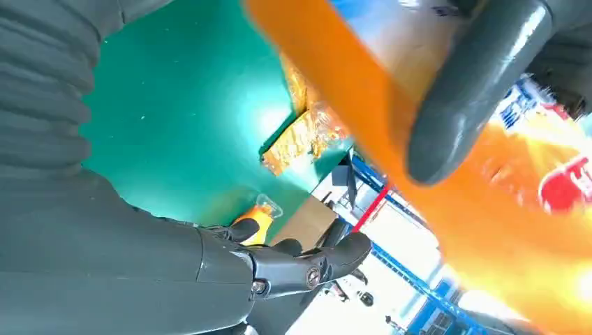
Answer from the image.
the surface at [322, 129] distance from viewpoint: 0.682 meters
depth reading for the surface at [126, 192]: 0.334 meters
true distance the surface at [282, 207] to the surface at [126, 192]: 0.512 meters
